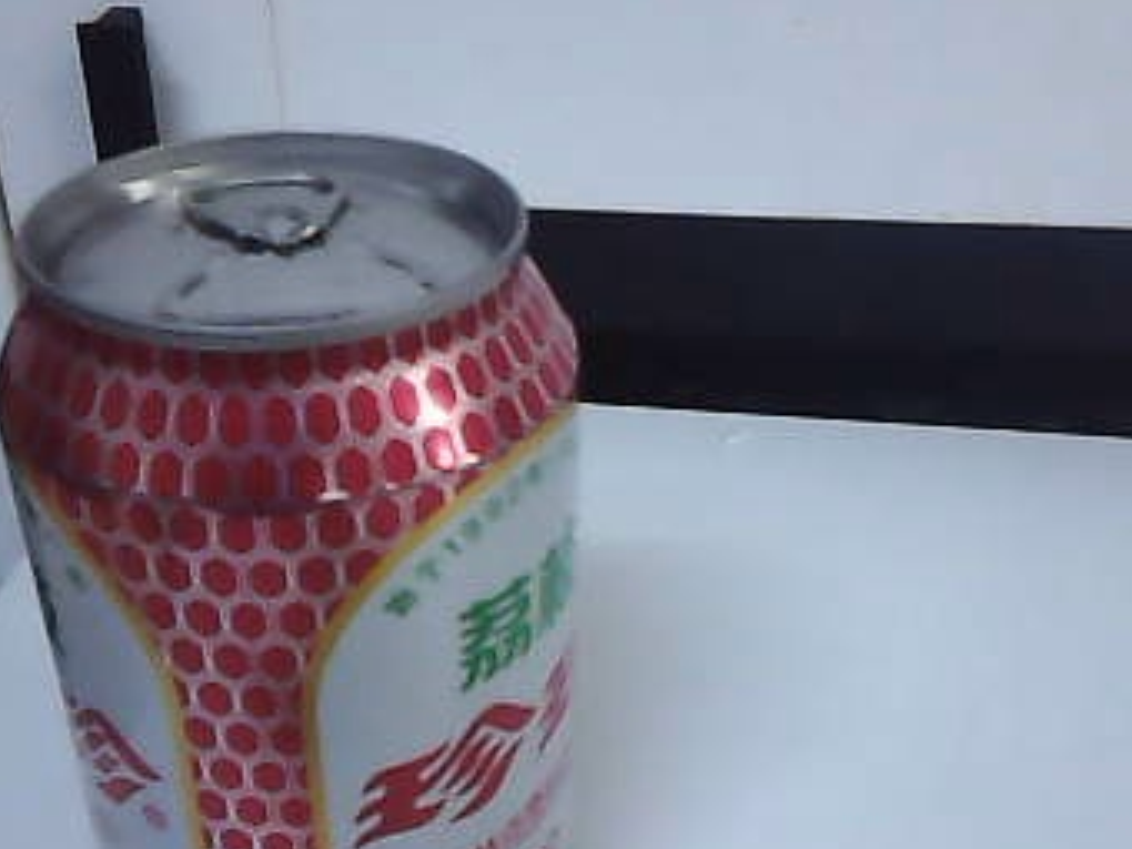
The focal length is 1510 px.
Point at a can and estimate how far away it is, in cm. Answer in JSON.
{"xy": [304, 617], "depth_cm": 15.5}
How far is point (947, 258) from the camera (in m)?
0.348
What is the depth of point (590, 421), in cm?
34.7
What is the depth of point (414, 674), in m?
0.163
